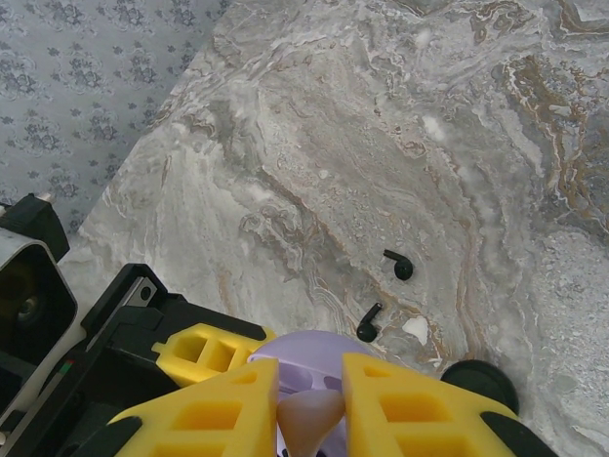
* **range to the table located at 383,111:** 382 mm
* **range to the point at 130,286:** 165 mm
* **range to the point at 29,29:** 506 mm
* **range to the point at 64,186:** 623 mm
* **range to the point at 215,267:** 428 mm
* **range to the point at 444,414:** 66 mm
